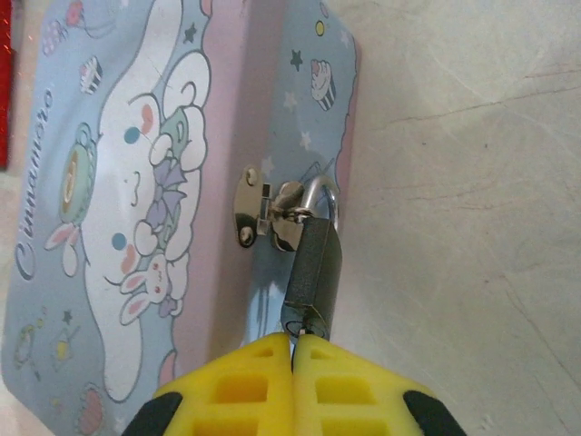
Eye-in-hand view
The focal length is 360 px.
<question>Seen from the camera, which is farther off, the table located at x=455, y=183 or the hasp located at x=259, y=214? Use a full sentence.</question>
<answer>Between the table located at x=455, y=183 and the hasp located at x=259, y=214, the more distant from the lens is the table.</answer>
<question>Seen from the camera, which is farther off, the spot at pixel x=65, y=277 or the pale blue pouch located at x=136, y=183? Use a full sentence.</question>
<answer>Between the spot at pixel x=65, y=277 and the pale blue pouch located at x=136, y=183, the more distant from the lens is the spot at pixel x=65, y=277.</answer>
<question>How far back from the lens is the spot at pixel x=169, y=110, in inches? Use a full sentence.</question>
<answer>The camera is separated from the spot at pixel x=169, y=110 by 4 in.</answer>
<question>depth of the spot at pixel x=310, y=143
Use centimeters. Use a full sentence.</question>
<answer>Seen from the camera, the spot at pixel x=310, y=143 lies at a depth of 12 cm.</answer>
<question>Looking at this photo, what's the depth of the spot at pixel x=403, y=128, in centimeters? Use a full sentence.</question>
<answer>Looking through the camera, the spot at pixel x=403, y=128 is about 14 cm away.</answer>
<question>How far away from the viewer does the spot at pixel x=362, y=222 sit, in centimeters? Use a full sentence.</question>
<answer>The range from the camera to the spot at pixel x=362, y=222 is 15 cm.</answer>
